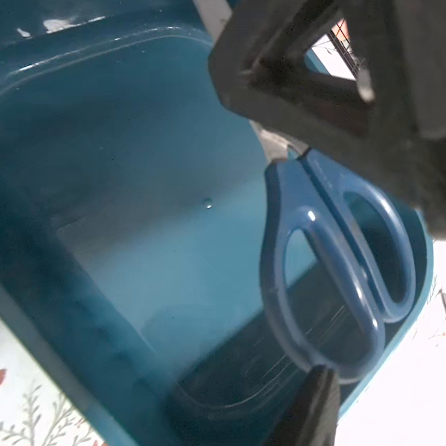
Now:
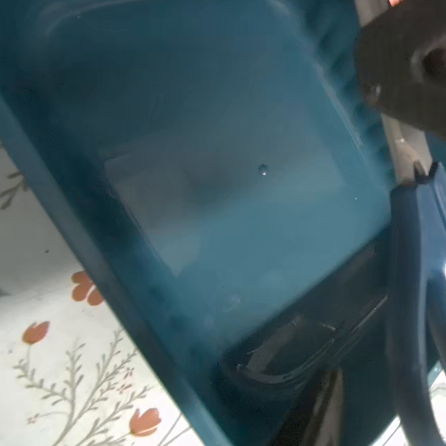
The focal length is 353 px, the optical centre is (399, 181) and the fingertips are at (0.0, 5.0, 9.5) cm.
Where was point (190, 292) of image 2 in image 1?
[137, 327]
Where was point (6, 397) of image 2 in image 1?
out of view
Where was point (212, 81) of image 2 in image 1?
[149, 126]
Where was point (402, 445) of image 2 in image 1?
out of view
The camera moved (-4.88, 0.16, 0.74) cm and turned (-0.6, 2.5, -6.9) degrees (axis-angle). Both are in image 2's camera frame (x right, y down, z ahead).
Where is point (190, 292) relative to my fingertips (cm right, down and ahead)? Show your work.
Same point in image 1: (137, 327)
Lens distortion: small
With the camera's turn undone = (137, 327) rotated by (0.6, -2.5, 6.9) degrees = (97, 293)
Disparity in x = 97 - 190 = -93 px
Pixels from centre = 97 - 399 = -302 px
Depth = (focal length * move right - pixels from centre * move ahead) / disparity = (353 * (-4.88) - (-302) * 0.74) / (-93) = (-1722.64 - (-223.48)) / (-93) = -1499.16 / (-93) = 16.1 cm
Right of the camera ≈ -9.5 cm
Down from the camera ≈ 4.8 cm
From the fingertips = (right, down, depth) - fingertips = (-9.5, 4.8, 16.1) - (0.0, 5.0, 9.5) = (-9.5, -0.2, 6.6) cm
Would the fingertips close on that exact spot? no
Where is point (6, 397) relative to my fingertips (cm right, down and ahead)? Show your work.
Same point in image 1: out of view, so can't triangulate
Depth ≈ 13.1 cm
Right of the camera ≈ -14.6 cm
Down from the camera ≈ 7.5 cm
From the fingertips = (right, down, depth) - fingertips = (-14.6, 7.5, 13.1) - (0.0, 5.0, 9.5) = (-14.6, 2.5, 3.6) cm
Would the fingertips close on that exact spot? no
